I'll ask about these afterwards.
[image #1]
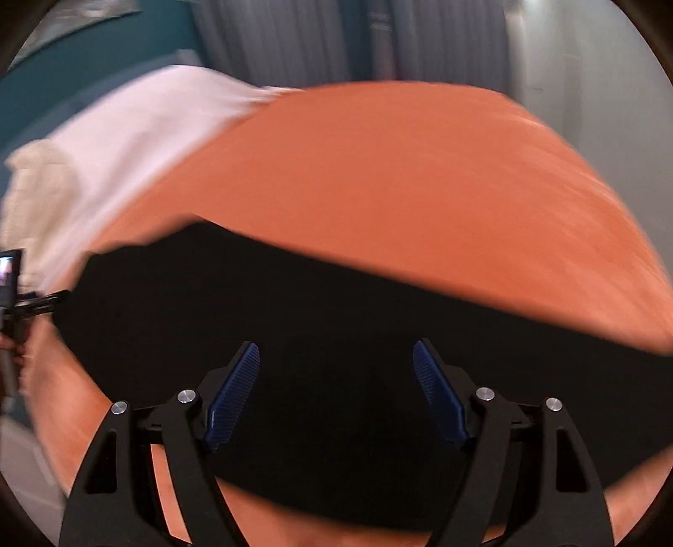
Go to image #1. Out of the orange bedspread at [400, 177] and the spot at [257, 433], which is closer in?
spot at [257, 433]
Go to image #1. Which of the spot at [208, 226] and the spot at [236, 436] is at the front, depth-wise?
spot at [236, 436]
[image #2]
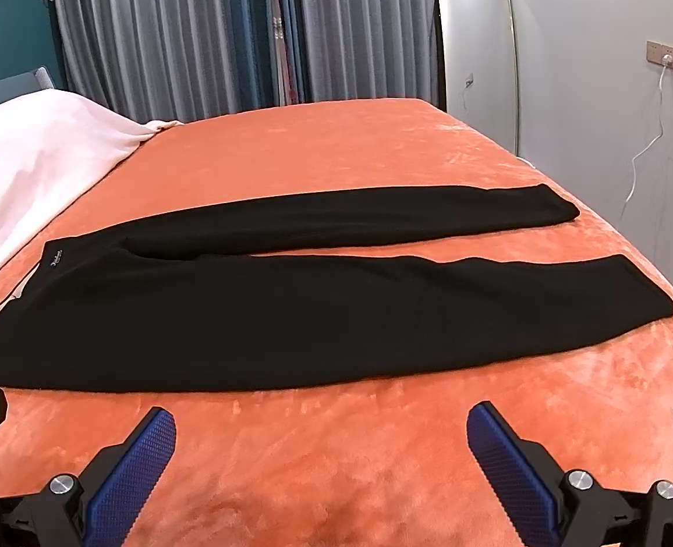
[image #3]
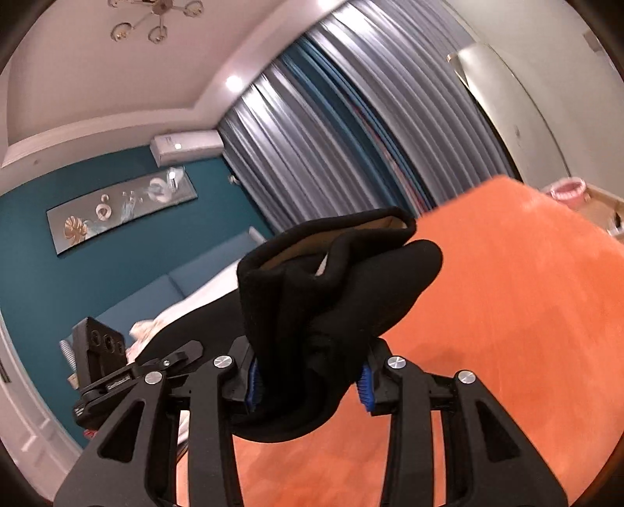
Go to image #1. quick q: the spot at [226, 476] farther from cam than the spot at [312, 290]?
nope
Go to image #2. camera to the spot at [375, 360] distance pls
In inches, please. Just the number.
10.7
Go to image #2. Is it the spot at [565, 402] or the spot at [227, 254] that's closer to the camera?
spot at [565, 402]
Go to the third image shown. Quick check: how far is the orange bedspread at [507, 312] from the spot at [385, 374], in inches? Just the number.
19.3
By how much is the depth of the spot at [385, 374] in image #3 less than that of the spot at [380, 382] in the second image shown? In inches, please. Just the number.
7.3
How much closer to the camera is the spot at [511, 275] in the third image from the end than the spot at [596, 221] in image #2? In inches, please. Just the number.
11.4
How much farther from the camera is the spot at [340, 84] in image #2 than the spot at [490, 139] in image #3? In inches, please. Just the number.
23.3
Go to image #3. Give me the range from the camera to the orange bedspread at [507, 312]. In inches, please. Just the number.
14.5
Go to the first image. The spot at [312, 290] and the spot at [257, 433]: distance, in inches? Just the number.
4.3
